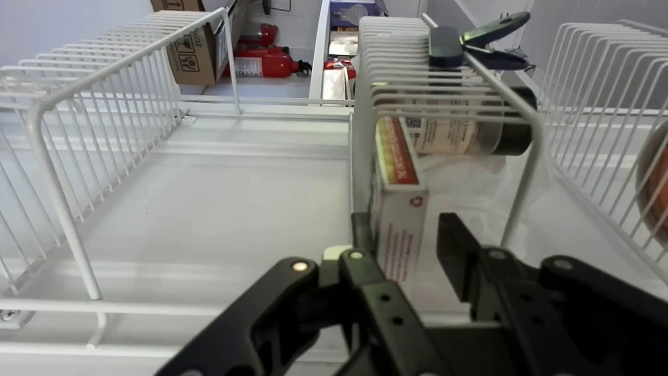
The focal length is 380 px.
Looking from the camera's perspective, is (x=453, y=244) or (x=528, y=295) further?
(x=453, y=244)

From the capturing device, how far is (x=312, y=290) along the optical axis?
0.115 meters

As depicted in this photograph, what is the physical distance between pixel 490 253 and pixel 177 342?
0.165m

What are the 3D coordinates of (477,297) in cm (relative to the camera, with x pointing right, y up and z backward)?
(4.6, -3.5, -12.7)

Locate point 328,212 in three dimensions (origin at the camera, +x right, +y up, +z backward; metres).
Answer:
(-0.007, -0.018, -0.312)

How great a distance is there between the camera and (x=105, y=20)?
2.918 feet

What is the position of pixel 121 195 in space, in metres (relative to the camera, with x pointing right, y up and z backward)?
(-0.183, -0.004, -0.325)

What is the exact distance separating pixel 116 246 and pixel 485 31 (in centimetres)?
28.7

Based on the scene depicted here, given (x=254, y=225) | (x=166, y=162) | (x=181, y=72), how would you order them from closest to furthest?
(x=254, y=225) < (x=166, y=162) < (x=181, y=72)

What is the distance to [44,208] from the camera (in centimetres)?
30.8

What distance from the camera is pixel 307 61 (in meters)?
1.437

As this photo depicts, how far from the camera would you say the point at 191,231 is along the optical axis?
28.8 cm

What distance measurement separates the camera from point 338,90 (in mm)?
644

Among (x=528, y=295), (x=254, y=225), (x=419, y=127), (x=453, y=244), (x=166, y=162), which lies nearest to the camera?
(x=528, y=295)

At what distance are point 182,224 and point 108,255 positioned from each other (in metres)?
0.053

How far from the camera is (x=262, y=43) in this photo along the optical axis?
1.423m

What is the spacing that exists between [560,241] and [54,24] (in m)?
1.124

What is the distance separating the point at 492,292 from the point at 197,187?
0.937 feet

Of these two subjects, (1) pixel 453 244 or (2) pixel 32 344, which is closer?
(1) pixel 453 244

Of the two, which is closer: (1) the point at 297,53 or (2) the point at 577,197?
(2) the point at 577,197

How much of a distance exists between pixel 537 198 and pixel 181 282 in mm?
294

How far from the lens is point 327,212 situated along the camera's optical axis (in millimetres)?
312

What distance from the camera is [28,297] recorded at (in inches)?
9.09
